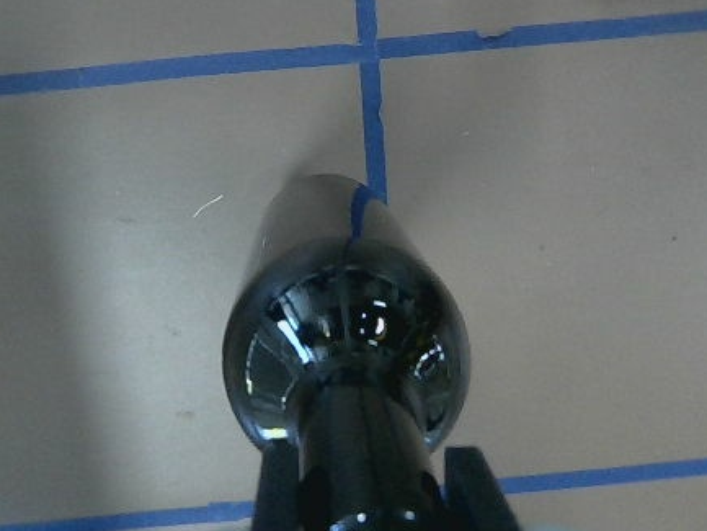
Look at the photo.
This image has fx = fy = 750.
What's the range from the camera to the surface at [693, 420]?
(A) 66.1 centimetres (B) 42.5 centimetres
B
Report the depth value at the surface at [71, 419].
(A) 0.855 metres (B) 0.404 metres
B
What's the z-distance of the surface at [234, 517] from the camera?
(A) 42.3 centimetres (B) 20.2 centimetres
A
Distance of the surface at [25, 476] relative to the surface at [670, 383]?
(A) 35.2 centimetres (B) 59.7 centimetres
A
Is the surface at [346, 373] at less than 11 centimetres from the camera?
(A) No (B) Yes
A
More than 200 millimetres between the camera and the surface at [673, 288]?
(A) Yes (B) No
A
